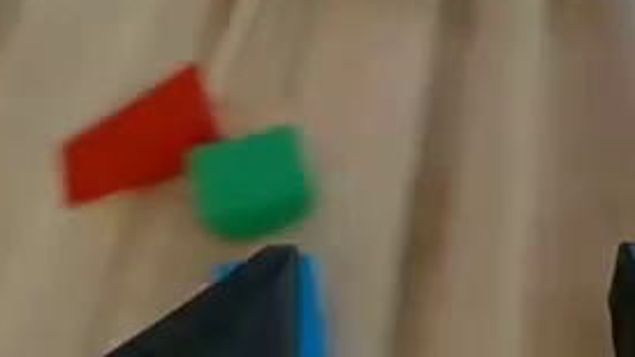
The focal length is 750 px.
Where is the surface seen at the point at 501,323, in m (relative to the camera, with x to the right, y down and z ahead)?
(0.059, 0.046, 0.238)

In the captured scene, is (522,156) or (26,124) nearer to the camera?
(522,156)

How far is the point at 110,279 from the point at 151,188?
1.45 inches

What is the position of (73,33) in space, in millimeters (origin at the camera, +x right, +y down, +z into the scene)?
(-104, -63, 335)

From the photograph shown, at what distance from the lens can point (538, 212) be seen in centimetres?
25.8

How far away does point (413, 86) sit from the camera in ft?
0.970

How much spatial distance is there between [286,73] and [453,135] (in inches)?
2.91

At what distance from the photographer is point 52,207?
28.5cm

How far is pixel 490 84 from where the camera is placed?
11.46 inches

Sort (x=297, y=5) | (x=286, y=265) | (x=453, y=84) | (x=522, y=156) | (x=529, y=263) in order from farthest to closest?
(x=297, y=5), (x=453, y=84), (x=522, y=156), (x=529, y=263), (x=286, y=265)

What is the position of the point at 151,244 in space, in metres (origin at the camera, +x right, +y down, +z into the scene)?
(-0.057, 0.023, 0.271)

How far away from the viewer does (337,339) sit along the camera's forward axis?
243mm

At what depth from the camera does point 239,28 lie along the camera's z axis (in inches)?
12.77

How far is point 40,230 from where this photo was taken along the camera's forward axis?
280 millimetres

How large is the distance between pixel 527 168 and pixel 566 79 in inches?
1.81

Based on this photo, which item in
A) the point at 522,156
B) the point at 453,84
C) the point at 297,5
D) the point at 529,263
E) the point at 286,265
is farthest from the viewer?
the point at 297,5

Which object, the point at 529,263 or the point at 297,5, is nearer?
the point at 529,263

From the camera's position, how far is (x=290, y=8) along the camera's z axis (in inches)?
12.92

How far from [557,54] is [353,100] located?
85 millimetres

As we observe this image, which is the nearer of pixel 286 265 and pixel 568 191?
pixel 286 265

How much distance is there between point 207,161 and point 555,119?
0.129 m

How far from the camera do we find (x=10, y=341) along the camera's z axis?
25.7cm

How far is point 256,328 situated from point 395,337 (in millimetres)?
163
